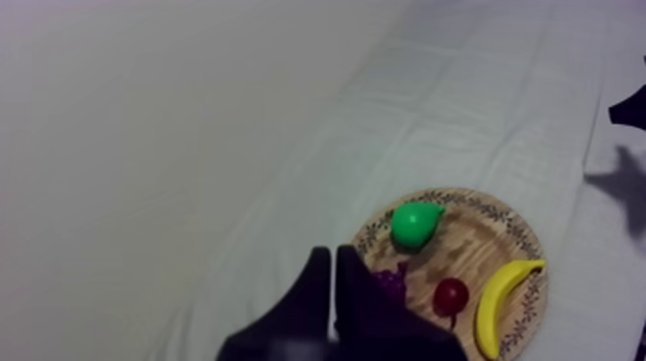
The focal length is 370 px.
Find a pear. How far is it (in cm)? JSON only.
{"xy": [415, 223], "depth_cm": 54.1}
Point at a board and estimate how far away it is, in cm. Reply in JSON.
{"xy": [499, 240], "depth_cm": 52.7}
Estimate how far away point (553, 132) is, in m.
0.597
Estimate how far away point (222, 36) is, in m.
0.593
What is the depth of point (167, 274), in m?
0.637
